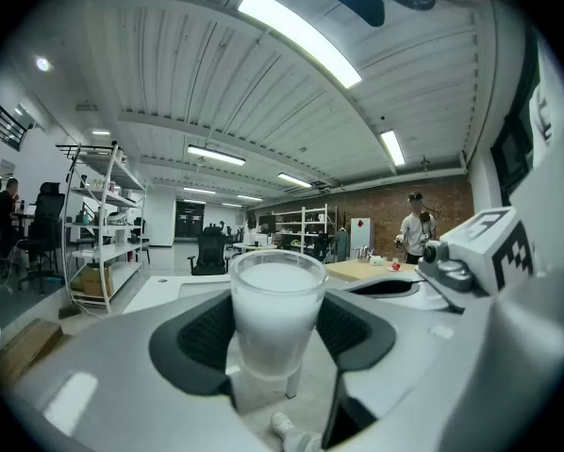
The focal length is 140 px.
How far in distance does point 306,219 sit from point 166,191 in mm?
5279

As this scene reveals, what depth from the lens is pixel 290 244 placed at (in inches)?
187.29

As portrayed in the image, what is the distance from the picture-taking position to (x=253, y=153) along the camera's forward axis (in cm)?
237.8

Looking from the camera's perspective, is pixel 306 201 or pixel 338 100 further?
pixel 306 201

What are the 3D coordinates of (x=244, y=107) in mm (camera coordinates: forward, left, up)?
(1503, 480, 1565)

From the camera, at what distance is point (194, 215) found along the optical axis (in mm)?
5060

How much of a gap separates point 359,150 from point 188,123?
300.9 cm

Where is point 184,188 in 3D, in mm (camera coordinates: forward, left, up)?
(4133, 3290, 1268)

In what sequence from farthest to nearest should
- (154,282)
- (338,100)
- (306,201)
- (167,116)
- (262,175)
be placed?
(306,201), (262,175), (167,116), (338,100), (154,282)

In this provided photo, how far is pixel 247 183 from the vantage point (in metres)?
4.118

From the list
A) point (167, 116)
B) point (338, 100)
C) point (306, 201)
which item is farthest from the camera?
point (306, 201)

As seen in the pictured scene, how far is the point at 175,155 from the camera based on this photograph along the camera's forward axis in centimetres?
259.4

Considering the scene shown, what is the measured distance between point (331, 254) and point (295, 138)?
3.153m

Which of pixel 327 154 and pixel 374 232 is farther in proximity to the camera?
pixel 374 232

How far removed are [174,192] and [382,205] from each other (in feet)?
22.445

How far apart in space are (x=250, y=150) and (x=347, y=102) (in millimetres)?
1716

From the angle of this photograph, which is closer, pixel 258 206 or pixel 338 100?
pixel 338 100

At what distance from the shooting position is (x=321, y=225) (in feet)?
14.295

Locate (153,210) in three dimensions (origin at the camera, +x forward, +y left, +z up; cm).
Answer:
(412.1, 472.6, 53.5)

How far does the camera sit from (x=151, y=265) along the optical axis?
7.956 ft

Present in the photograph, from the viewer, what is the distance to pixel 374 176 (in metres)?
3.297

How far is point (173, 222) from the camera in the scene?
4603 mm

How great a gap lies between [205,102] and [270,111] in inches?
34.57
